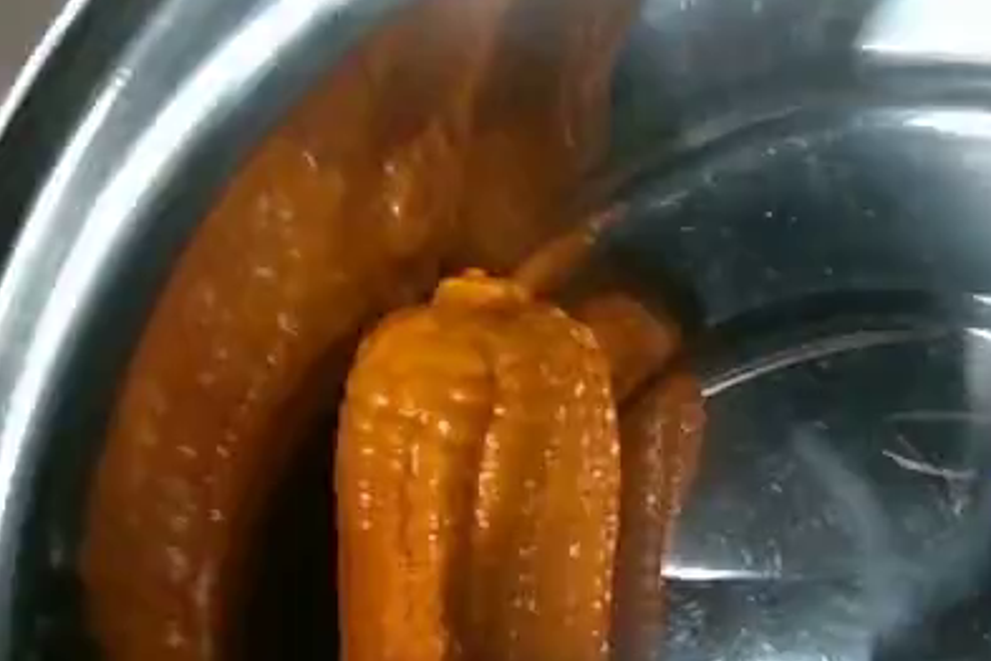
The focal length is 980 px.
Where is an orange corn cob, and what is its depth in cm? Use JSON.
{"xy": [480, 427], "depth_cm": 12.4}
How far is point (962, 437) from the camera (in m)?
0.170
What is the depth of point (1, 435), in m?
0.129
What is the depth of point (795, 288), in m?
0.173
